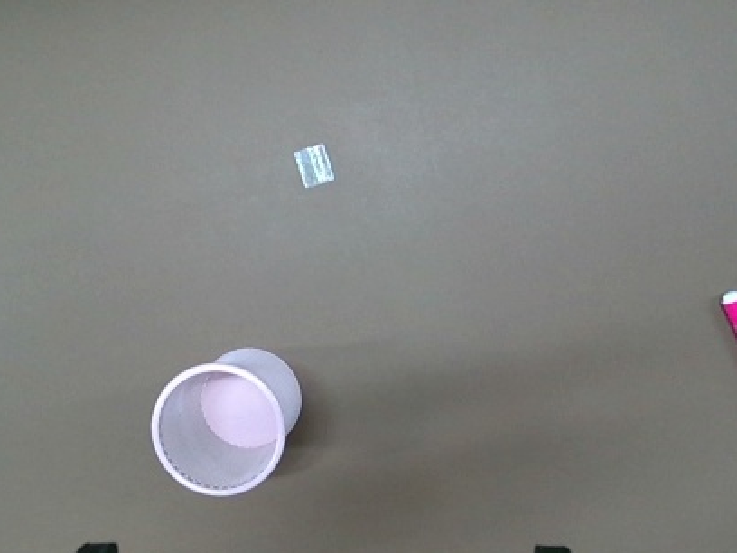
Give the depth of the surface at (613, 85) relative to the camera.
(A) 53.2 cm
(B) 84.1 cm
(A) 53.2 cm
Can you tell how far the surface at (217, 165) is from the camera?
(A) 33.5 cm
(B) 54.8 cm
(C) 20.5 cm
(B) 54.8 cm
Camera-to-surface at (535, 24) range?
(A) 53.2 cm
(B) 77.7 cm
(A) 53.2 cm
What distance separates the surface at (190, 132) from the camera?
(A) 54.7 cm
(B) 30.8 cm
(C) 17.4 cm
(A) 54.7 cm
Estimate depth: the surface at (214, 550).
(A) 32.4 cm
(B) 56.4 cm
(B) 56.4 cm
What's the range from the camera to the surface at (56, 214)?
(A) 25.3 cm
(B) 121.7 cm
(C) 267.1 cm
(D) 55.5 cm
(D) 55.5 cm
